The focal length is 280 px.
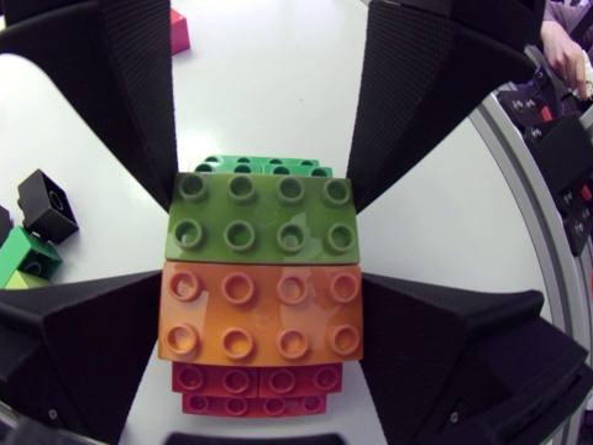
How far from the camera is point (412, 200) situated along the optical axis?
171 mm

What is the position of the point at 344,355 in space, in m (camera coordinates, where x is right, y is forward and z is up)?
(0.015, 0.077, -0.040)

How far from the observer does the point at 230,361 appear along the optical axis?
0.239ft

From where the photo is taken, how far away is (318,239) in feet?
0.291

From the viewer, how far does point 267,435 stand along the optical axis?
4.39 inches

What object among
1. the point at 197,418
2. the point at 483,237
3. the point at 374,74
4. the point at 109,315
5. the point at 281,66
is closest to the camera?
the point at 109,315

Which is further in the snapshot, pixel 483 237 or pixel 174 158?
pixel 483 237

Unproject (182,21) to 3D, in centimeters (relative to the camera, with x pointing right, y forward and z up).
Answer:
(-8.2, 16.1, 15.3)

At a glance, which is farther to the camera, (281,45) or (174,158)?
(281,45)

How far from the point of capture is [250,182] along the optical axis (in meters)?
0.089

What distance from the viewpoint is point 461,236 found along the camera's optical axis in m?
0.170

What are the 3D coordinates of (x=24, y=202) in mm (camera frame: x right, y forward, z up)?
(-140, 94, 7)

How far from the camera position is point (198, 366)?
0.085 metres

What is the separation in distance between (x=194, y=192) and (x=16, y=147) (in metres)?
0.193

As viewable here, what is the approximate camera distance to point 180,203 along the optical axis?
84 mm

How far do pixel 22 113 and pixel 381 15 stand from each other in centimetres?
27.5

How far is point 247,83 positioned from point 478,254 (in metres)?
0.205

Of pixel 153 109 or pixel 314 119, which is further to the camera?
pixel 314 119

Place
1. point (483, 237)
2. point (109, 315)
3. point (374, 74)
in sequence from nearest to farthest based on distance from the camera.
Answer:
point (109, 315)
point (374, 74)
point (483, 237)

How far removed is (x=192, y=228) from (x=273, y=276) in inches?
1.15

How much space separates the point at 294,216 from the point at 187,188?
0.037 metres

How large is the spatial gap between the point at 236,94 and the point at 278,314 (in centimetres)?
15.5

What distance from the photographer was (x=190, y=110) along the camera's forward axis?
166mm
